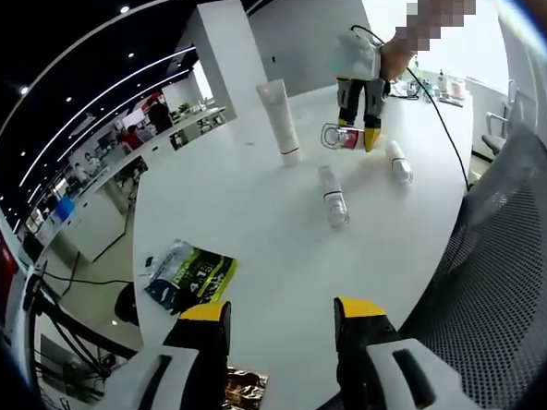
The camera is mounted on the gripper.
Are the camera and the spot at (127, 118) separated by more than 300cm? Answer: yes
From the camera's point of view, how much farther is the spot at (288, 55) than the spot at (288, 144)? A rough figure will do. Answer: Seen from the camera, the spot at (288, 55) lies further off than the spot at (288, 144) by about 230cm.
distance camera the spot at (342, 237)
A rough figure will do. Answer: From the lens, the spot at (342, 237) is about 24cm away.
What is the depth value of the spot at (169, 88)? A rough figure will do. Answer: Along the camera's viewing axis, the spot at (169, 88) is 413cm out.
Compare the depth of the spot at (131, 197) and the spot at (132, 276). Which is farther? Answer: Depth comparison of the spot at (131, 197) and the spot at (132, 276): the farther is the spot at (131, 197).
